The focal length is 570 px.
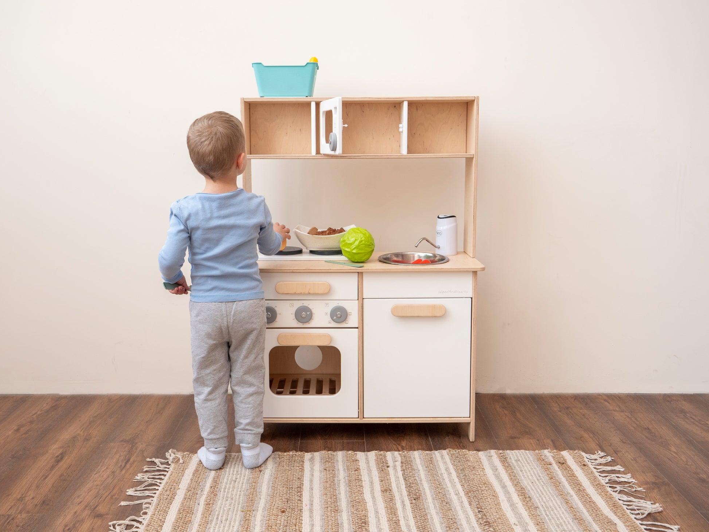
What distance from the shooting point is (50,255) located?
2.62 metres

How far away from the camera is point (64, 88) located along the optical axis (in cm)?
251

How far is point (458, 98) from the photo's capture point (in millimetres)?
2180

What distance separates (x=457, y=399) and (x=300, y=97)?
51.6 inches

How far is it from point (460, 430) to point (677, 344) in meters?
1.20

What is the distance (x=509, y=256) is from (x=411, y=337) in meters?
0.76

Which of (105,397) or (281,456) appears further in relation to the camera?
(105,397)

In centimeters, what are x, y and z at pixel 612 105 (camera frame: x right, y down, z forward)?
(114, -71, 253)

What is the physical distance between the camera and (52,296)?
265cm

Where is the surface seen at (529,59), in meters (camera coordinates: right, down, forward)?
(0.76, -0.90, 2.49)

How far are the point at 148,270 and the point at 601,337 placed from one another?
2.14 m

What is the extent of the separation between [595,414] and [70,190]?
8.27 ft

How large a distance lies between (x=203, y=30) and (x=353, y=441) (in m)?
1.84

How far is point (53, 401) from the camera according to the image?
8.52 ft

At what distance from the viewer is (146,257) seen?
2.62 metres

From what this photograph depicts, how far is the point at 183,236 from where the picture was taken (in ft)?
5.86

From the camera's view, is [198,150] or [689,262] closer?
[198,150]

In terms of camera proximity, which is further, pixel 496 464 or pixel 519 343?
pixel 519 343

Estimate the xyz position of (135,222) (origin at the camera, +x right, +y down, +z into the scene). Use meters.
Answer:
(-1.00, -0.20, 2.59)

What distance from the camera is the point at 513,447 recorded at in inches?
84.3

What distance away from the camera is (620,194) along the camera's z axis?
8.48 feet
